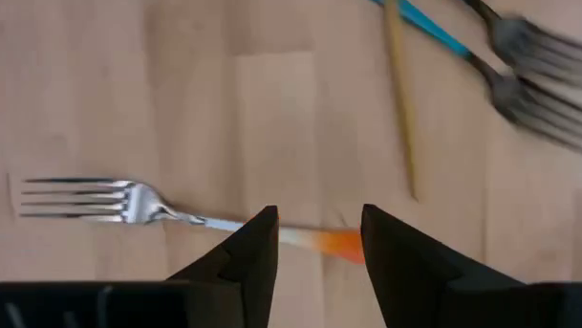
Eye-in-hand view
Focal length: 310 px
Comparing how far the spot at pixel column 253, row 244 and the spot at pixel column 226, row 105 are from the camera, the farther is the spot at pixel column 226, row 105.
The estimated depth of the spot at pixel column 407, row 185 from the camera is 6.8 in.
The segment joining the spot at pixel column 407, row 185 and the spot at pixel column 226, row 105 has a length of 4.3 in.
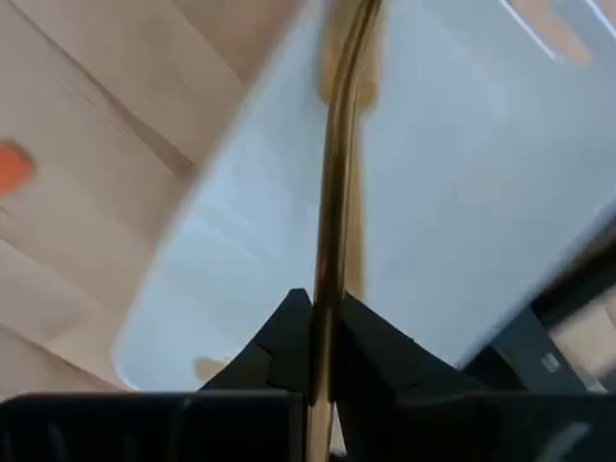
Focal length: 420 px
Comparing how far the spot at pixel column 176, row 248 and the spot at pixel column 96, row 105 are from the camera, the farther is the spot at pixel column 176, row 248.
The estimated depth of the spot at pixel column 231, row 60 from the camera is 7.4 in.
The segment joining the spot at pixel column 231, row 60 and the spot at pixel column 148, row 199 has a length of 3.1 in.
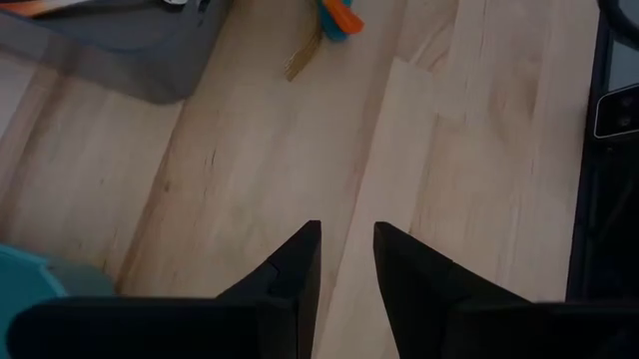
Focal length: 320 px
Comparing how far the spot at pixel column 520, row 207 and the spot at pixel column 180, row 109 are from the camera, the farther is the spot at pixel column 520, row 207.
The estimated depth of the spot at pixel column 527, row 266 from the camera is 10.4 in.
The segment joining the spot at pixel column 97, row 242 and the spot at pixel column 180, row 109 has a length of 3.9 in.
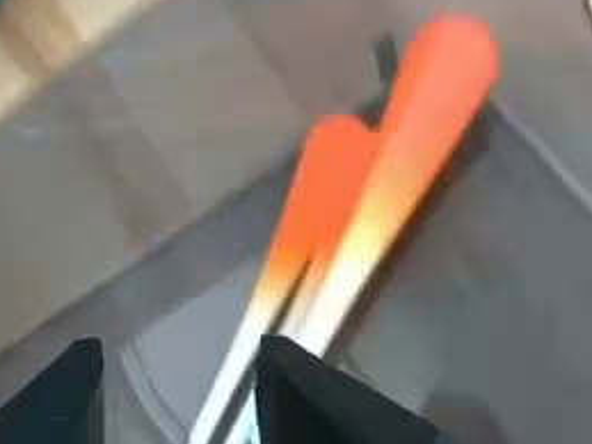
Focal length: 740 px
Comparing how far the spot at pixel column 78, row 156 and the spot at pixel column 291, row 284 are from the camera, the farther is the spot at pixel column 78, row 156.
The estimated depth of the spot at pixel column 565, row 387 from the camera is 7.4 in.
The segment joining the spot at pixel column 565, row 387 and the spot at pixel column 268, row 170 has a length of 3.6 in.
